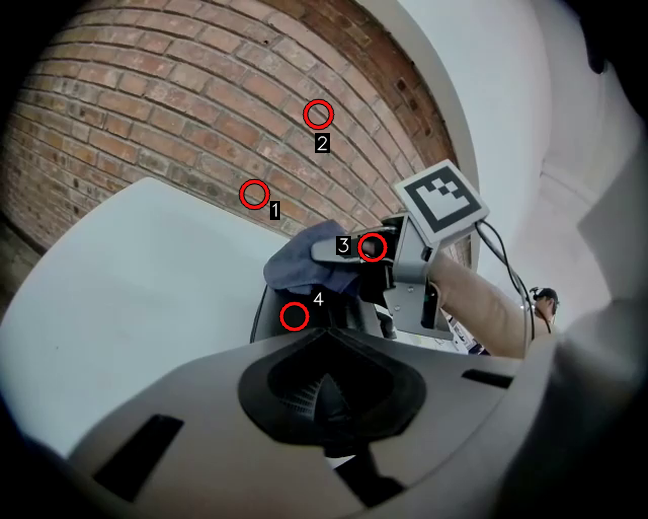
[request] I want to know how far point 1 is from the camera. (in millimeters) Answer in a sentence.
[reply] Point 1 lies at roughly 404 millimetres from the camera.
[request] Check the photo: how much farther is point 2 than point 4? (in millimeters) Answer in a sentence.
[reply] Relative to point 4, point 2 is further back by 131 millimetres.
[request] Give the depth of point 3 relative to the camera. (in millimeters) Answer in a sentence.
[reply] From where the picture was taken, point 3 is about 154 millimetres away.
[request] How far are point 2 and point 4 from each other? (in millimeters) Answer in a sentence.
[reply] Point 2 and point 4 sit about 466 millimetres from each other.
